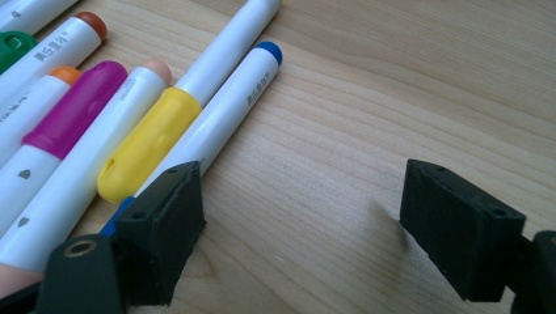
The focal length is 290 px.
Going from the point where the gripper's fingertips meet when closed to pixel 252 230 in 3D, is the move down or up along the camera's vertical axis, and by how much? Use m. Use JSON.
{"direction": "down", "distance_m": 0.018}

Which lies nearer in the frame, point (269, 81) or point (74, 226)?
point (74, 226)

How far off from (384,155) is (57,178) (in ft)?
0.403

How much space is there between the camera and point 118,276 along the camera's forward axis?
53 millimetres

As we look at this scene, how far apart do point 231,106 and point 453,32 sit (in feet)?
0.455

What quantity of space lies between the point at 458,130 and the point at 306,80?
0.241 ft

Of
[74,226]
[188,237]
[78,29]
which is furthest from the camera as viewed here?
[78,29]

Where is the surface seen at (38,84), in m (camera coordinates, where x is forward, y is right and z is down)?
(0.113, -0.095, -0.029)

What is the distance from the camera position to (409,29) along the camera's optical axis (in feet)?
0.528

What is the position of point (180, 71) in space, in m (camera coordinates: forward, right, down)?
(0.138, -0.047, -0.042)

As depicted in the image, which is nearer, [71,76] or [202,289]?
[202,289]

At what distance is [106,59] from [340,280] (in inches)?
5.75

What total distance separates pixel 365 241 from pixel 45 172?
4.56 inches

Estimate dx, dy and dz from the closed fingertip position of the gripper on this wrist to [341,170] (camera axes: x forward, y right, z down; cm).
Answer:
(0.4, 1.7, -0.3)

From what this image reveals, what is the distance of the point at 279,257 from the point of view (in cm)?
9.9

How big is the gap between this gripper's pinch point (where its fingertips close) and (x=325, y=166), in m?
0.013

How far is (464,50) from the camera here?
0.154 meters

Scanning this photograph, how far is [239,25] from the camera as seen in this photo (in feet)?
0.445

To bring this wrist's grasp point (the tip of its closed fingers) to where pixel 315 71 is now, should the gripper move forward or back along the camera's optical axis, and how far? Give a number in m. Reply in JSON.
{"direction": "forward", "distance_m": 0.030}

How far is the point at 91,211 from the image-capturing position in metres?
0.104

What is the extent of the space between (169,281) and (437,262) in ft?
0.228

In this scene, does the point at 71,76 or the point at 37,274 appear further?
the point at 71,76

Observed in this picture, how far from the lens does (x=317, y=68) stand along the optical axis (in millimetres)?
143

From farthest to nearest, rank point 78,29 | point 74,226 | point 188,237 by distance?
point 78,29
point 74,226
point 188,237

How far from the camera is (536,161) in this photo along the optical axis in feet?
0.402

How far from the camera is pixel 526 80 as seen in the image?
0.477 ft

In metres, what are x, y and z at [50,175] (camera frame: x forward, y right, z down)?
(0.099, -0.079, 0.006)
